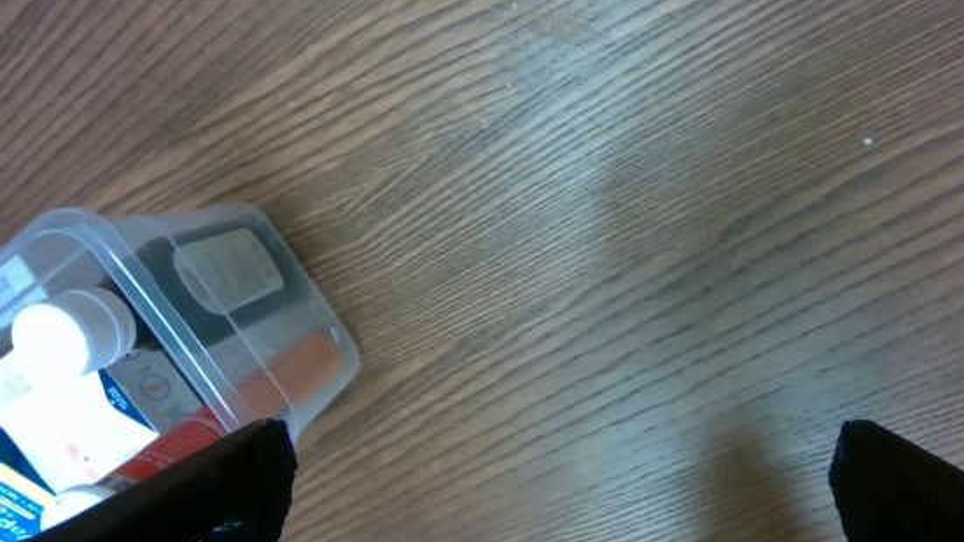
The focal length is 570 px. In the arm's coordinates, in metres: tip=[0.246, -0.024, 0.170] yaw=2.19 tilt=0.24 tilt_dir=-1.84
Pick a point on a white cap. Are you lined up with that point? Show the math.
White cap: pixel (72, 331)
Where the gripper would land: (614, 225)
Error right in the image ≈ -0.180 m
Error up in the image ≈ -0.022 m
Image right, in the arm's axes = (cos(yaw), sin(yaw)) = (cos(2.19), sin(2.19)) = (-0.580, 0.814)
Image up, in the arm's axes = (-sin(yaw), cos(yaw)) = (-0.814, -0.580)
Move = error right × image right + error up × image up = -0.180 × (-0.580, 0.814) + (-0.022) × (-0.814, -0.580) = (0.122, -0.134) m
Target = tip + move = (0.246, -0.024) + (0.122, -0.134) = (0.368, -0.158) m
Distance to move = √(0.122² + (-0.134)²) = 0.181 m
Lined up (within 0.02 m)? 0.181 ≥ 0.02, so no
